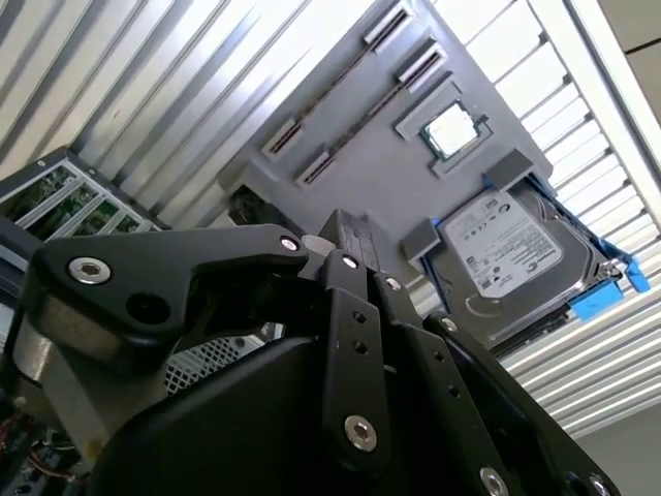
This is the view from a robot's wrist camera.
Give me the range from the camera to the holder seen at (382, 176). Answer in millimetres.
approximately 349 millimetres
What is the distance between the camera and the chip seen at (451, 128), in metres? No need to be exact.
approximately 0.32 metres
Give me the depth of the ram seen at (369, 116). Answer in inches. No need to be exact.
approximately 13 inches
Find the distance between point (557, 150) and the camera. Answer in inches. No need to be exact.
approximately 14 inches
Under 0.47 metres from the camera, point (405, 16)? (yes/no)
yes
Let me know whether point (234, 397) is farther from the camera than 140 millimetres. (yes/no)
no
